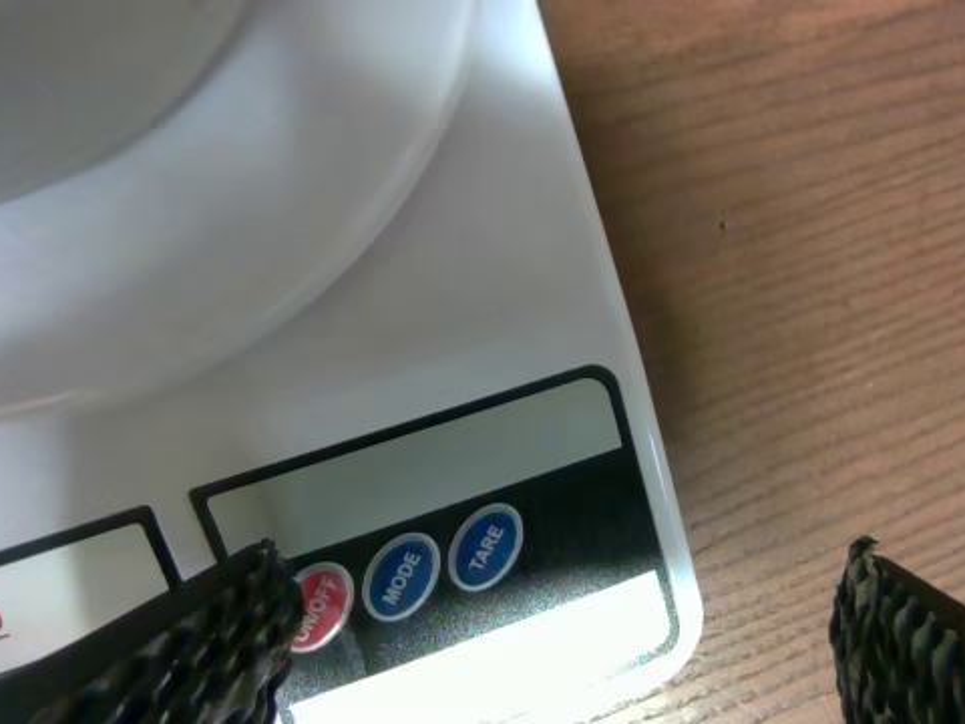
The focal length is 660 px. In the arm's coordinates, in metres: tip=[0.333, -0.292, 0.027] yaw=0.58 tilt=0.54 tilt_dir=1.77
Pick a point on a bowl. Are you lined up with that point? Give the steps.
Bowl: pixel (167, 161)
Where the gripper would land: (546, 566)
Offset right in the picture ≈ -0.053 m
Offset up in the picture ≈ 0.058 m
Picture right, in the arm's axes = (cos(yaw), sin(yaw)) = (cos(0.58), sin(0.58)) = (0.836, 0.548)
Picture up, in the arm's axes = (-sin(yaw), cos(yaw)) = (-0.548, 0.836)
Move = offset right × picture right + offset up × picture up = -0.053 × (0.836, 0.548) + 0.058 × (-0.548, 0.836) = (-0.076, 0.019) m
Target = tip + move = (0.333, -0.292) + (-0.076, 0.019) = (0.257, -0.273) m
Distance to move = √((-0.076)² + 0.019²) = 0.078 m
Lined up (within 0.02 m)? 0.078 ≥ 0.02, so no
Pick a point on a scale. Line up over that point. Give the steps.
Scale: pixel (529, 302)
Where the gripper would land: (546, 566)
Offset right in the picture ≈ -0.005 m
Offset up in the picture ≈ 0.044 m
Picture right, in the arm's axes = (cos(yaw), sin(yaw)) = (cos(0.58), sin(0.58)) = (0.836, 0.548)
Picture up, in the arm's axes = (-sin(yaw), cos(yaw)) = (-0.548, 0.836)
Move = offset right × picture right + offset up × picture up = -0.005 × (0.836, 0.548) + 0.044 × (-0.548, 0.836) = (-0.028, 0.034) m
Target = tip + move = (0.333, -0.292) + (-0.028, 0.034) = (0.305, -0.258) m
Distance to move = √((-0.028)² + 0.034²) = 0.044 m
Lined up before the move (within 0.02 m)? 0.044 ≥ 0.02, so no
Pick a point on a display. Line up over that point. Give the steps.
Display: pixel (417, 461)
Where the gripper would land: (546, 566)
Offset right in the picture ≈ -0.022 m
Offset up in the picture ≈ 0.018 m
Picture right, in the arm's axes = (cos(yaw), sin(yaw)) = (cos(0.58), sin(0.58)) = (0.836, 0.548)
Picture up, in the arm's axes = (-sin(yaw), cos(yaw)) = (-0.548, 0.836)
Move = offset right × picture right + offset up × picture up = -0.022 × (0.836, 0.548) + 0.018 × (-0.548, 0.836) = (-0.028, 0.003) m
Target = tip + move = (0.333, -0.292) + (-0.028, 0.003) = (0.305, -0.289) m
Distance to move = √((-0.028)² + 0.003²) = 0.028 m
Lined up before the move (within 0.02 m)? 0.028 ≥ 0.02, so no
